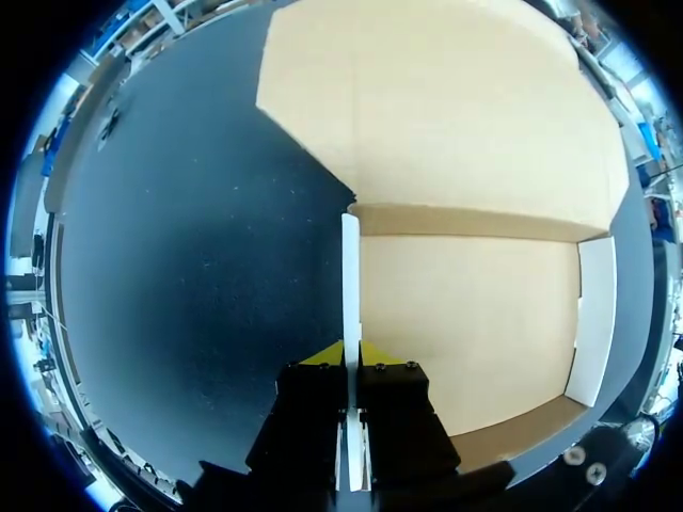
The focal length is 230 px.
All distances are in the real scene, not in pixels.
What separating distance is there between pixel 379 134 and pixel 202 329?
0.168 metres

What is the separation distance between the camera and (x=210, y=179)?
126 mm

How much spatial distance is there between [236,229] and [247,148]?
5.8 cm

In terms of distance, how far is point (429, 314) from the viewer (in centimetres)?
11.6

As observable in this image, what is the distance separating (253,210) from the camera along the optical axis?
0.407 ft

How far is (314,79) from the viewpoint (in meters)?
0.124

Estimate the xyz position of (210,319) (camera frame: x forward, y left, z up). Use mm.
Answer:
(121, 90, -36)

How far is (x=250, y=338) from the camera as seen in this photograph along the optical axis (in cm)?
12.0

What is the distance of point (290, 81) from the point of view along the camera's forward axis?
12.6 cm

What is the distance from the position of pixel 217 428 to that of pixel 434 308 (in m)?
0.184

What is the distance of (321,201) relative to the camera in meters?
0.123

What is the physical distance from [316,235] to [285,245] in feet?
0.061

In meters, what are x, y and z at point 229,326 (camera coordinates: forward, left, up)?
(0.120, 0.075, -0.039)

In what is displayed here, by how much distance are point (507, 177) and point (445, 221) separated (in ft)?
0.202

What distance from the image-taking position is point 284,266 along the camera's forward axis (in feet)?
0.399

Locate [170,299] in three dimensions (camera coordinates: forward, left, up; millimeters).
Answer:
(123, 132, -26)

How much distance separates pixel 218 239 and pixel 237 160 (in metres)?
0.055

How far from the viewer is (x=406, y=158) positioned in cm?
11.8
